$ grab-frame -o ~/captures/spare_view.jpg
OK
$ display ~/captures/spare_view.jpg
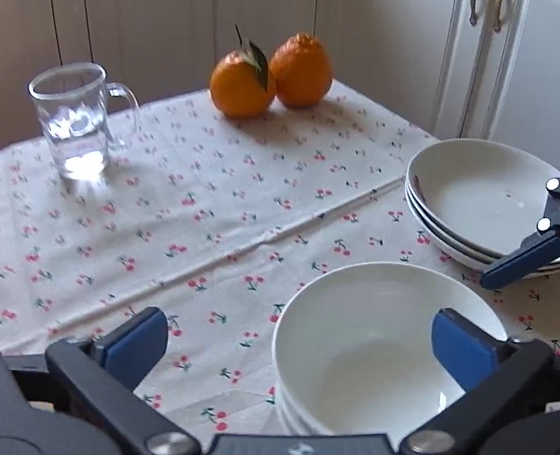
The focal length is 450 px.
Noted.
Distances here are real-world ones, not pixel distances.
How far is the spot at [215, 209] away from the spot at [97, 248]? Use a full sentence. The distance from the spot at [215, 209] to the spot at [97, 248] is 0.109 meters.
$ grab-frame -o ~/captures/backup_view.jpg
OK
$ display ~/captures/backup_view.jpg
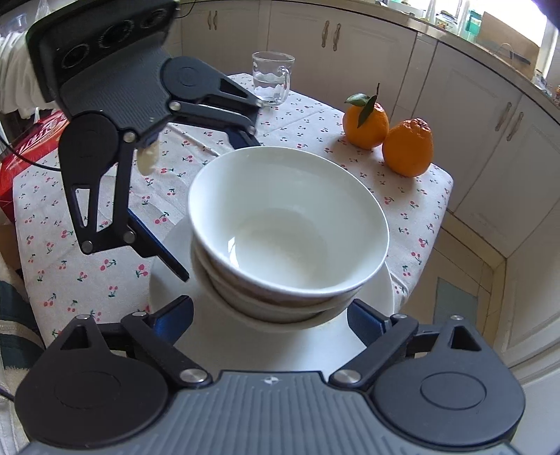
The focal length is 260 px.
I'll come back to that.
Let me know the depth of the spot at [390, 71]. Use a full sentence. From where the picture was taken, the spot at [390, 71] is about 0.817 meters away.
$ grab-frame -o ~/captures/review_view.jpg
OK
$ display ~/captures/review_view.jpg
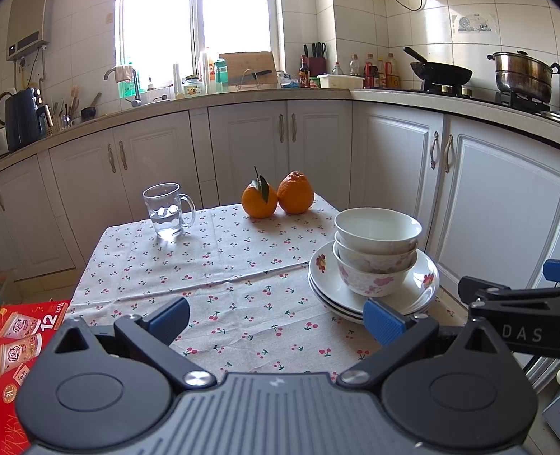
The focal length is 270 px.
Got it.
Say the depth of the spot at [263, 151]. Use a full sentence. In this image, the depth of the spot at [263, 151] is roughly 1.266 meters.
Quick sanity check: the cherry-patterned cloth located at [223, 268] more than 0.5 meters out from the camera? no
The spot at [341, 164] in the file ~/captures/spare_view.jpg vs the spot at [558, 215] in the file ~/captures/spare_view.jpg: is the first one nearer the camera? no
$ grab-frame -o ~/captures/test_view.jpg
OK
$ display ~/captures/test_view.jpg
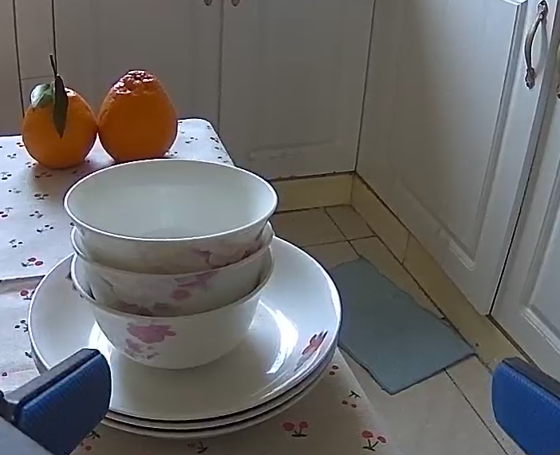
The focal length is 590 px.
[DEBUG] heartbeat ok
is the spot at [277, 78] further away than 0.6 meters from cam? yes
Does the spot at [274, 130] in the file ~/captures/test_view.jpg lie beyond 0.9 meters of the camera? yes
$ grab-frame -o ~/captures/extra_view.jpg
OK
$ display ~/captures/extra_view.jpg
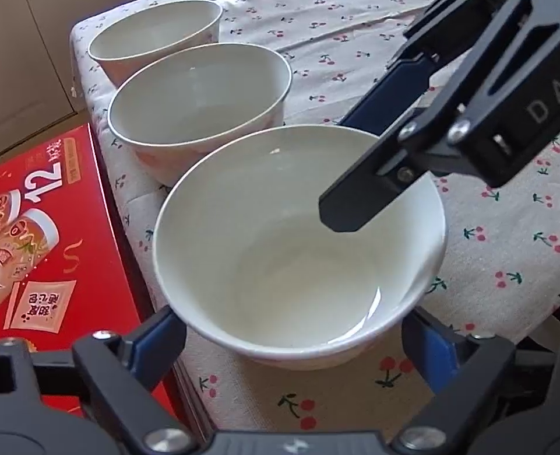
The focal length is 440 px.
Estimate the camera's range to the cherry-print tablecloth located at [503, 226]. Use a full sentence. The cherry-print tablecloth located at [503, 226] appears at a camera distance of 0.206 meters.
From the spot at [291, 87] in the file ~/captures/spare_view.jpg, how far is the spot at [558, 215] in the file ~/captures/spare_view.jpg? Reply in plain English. Straight-line distance, the spot at [291, 87] in the file ~/captures/spare_view.jpg to the spot at [558, 215] in the file ~/captures/spare_view.jpg: 0.388 meters.
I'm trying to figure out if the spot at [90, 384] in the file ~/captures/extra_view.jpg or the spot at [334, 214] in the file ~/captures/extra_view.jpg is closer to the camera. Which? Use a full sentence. Out of the spot at [90, 384] in the file ~/captures/extra_view.jpg and the spot at [334, 214] in the file ~/captures/extra_view.jpg, closest to the camera is the spot at [90, 384] in the file ~/captures/extra_view.jpg.
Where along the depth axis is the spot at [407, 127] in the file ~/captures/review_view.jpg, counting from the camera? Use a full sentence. The scene depth at the spot at [407, 127] in the file ~/captures/review_view.jpg is 0.953 meters.
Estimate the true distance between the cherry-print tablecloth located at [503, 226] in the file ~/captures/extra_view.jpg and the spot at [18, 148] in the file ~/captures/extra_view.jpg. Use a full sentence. The distance of the cherry-print tablecloth located at [503, 226] in the file ~/captures/extra_view.jpg from the spot at [18, 148] in the file ~/captures/extra_view.jpg is about 1.341 meters.
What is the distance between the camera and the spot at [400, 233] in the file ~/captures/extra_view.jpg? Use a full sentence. Along the camera's viewing axis, the spot at [400, 233] in the file ~/captures/extra_view.jpg is 0.167 meters out.
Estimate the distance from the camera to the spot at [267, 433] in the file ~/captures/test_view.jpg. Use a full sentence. The spot at [267, 433] in the file ~/captures/test_view.jpg appears at a camera distance of 0.309 meters.
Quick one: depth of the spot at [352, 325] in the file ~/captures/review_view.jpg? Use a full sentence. The camera sees the spot at [352, 325] in the file ~/captures/review_view.jpg at a depth of 0.306 meters.
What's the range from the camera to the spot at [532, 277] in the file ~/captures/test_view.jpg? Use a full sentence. The spot at [532, 277] in the file ~/captures/test_view.jpg appears at a camera distance of 0.954 meters.
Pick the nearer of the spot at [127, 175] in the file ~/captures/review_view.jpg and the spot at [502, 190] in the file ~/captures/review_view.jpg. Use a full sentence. Between the spot at [127, 175] in the file ~/captures/review_view.jpg and the spot at [502, 190] in the file ~/captures/review_view.jpg, the one that comes first in depth is the spot at [502, 190] in the file ~/captures/review_view.jpg.
